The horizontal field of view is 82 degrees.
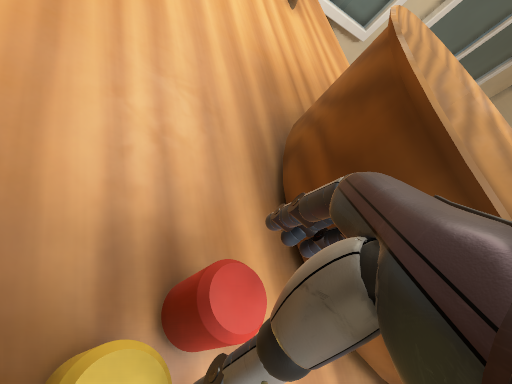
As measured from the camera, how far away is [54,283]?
6.23 inches

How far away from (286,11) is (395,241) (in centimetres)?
61.4

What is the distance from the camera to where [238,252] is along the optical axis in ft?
0.788

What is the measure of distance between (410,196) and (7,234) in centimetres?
19.0

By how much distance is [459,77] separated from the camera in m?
0.418

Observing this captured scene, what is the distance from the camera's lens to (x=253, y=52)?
1.349 feet

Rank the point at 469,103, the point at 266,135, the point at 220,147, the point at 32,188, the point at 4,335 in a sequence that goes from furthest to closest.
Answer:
1. the point at 469,103
2. the point at 266,135
3. the point at 220,147
4. the point at 32,188
5. the point at 4,335

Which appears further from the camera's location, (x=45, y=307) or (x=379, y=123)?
(x=379, y=123)

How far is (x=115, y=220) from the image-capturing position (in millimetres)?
193

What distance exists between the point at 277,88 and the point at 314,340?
0.376 m

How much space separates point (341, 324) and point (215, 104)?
274 mm

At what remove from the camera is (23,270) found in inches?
6.02

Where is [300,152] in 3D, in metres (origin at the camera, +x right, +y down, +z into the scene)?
(0.043, -0.038, 0.284)

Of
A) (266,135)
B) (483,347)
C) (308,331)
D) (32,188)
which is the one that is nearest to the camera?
(483,347)

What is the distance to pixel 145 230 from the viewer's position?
0.202m

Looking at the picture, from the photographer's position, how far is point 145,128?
24.1cm

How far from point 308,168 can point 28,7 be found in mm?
254

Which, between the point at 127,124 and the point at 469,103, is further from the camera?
the point at 469,103

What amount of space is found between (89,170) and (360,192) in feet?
0.583

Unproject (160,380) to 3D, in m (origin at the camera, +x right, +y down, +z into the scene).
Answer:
(-0.038, 0.074, 0.117)

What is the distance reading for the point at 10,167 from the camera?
0.559 ft

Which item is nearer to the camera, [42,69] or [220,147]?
[42,69]

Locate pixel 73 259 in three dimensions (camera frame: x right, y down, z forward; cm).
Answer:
(-10.4, 3.8, 16.8)
